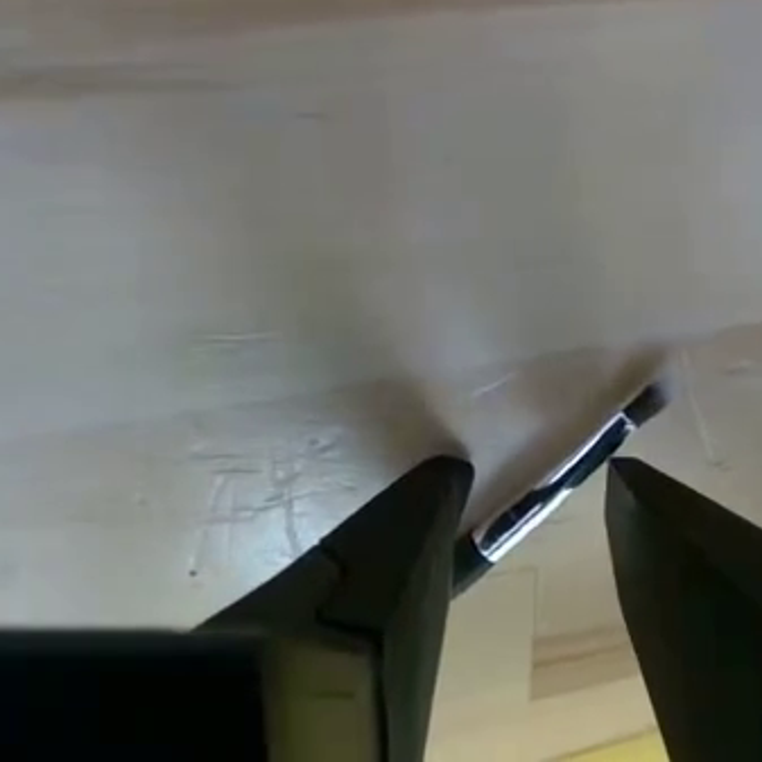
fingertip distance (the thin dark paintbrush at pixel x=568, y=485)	0.2 in
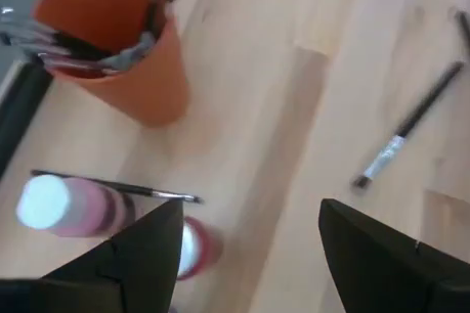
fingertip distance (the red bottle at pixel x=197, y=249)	2.4 in
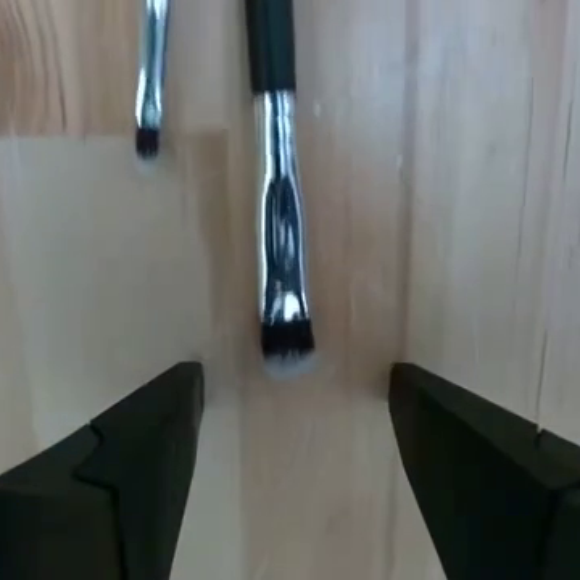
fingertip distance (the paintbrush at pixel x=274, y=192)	1.5 in
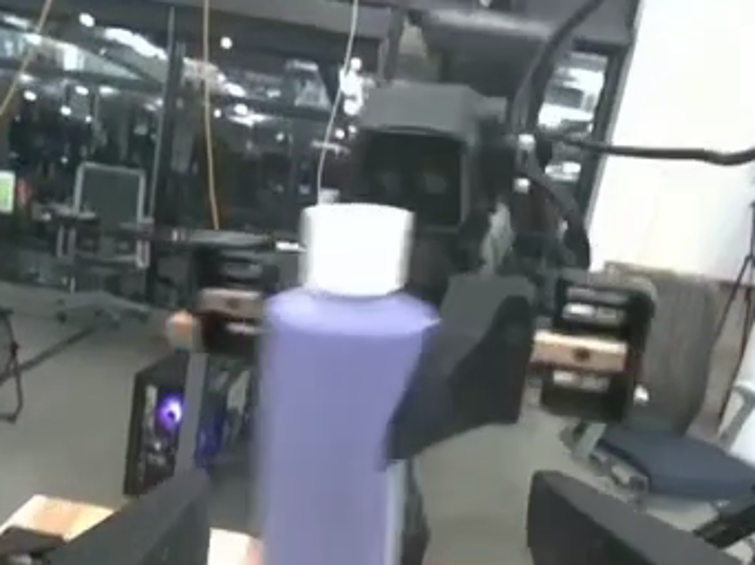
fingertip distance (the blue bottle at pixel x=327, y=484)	3.9 in
